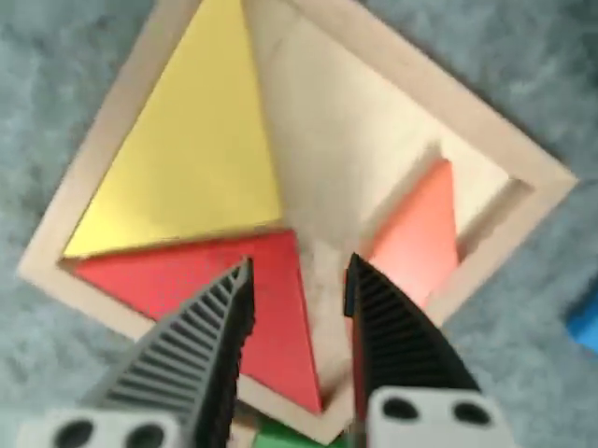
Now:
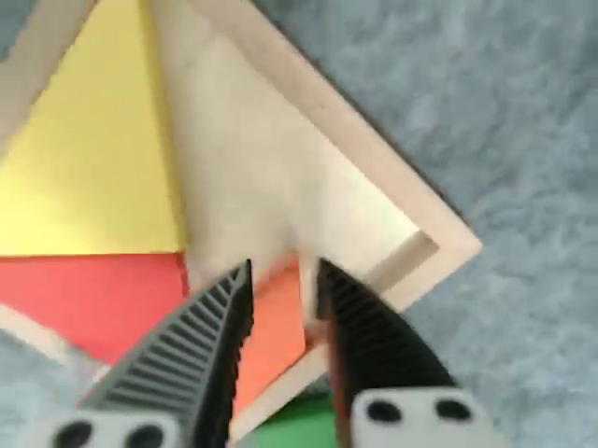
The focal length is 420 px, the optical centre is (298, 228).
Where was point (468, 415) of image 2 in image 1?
on the gripper
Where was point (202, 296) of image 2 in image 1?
on the gripper
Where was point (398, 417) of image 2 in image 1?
on the gripper
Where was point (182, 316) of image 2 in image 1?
on the gripper
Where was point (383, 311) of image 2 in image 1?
on the gripper
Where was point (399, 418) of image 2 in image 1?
on the gripper
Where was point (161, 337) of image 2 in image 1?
on the gripper
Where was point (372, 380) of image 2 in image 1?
on the gripper
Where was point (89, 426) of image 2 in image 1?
on the gripper
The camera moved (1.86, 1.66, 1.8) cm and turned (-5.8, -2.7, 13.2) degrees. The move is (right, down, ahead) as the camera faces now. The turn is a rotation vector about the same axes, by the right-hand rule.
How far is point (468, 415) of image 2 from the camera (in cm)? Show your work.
Match in image 1: it moves with the camera, so can't triangulate
Depth ≈ 7.4 cm
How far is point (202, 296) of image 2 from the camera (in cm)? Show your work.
Match in image 1: it moves with the camera, so can't triangulate
Depth ≈ 10.8 cm
